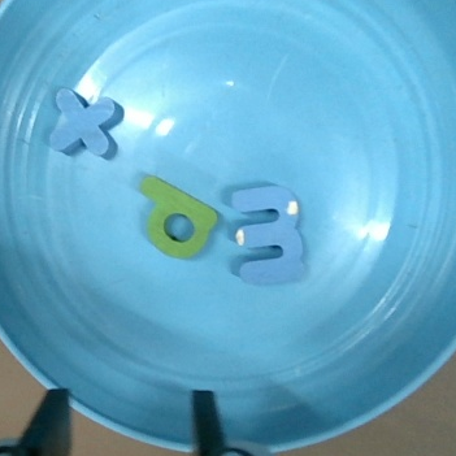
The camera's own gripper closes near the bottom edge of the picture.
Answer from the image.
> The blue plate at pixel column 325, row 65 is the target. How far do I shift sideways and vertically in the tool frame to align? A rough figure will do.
Right: 7 cm, up: 13 cm
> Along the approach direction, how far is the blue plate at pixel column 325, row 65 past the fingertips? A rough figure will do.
3 cm
